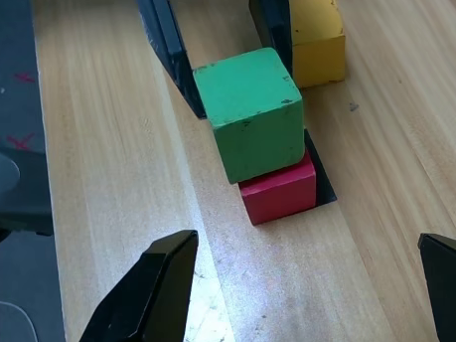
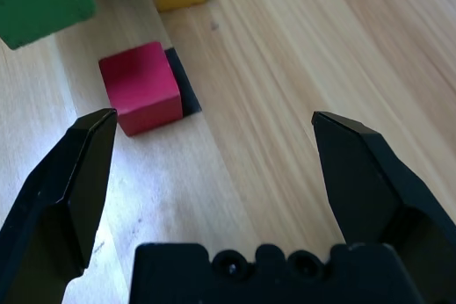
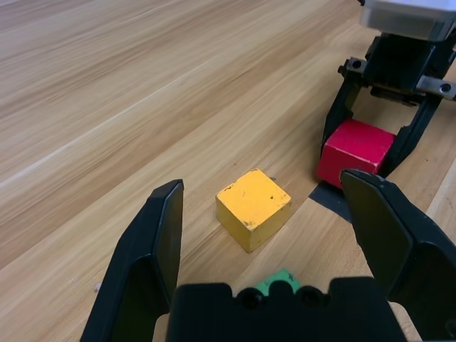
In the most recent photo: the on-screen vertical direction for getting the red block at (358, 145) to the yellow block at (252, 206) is down
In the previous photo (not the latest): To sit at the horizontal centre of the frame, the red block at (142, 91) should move right.
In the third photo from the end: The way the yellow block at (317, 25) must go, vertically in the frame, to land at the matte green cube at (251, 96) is down.
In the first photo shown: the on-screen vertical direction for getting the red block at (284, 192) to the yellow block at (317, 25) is up
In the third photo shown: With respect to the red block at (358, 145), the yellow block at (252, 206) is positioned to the left in the frame.
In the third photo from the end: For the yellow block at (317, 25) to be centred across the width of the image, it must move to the left.
